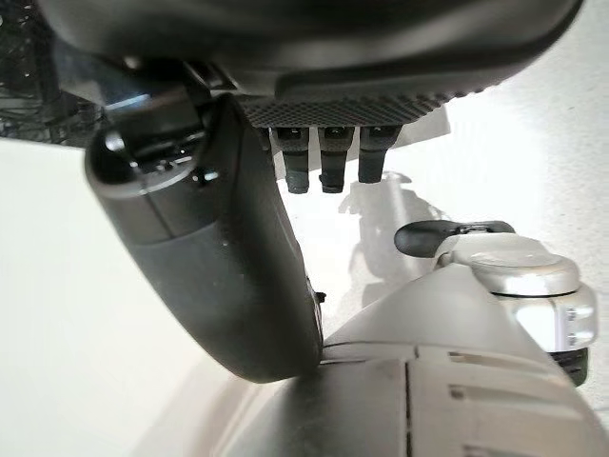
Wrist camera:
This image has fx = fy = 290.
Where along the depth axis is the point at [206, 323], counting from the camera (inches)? 2.6in
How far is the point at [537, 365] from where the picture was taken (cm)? 8.3cm
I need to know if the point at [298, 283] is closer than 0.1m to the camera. Yes
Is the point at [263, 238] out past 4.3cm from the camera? Yes
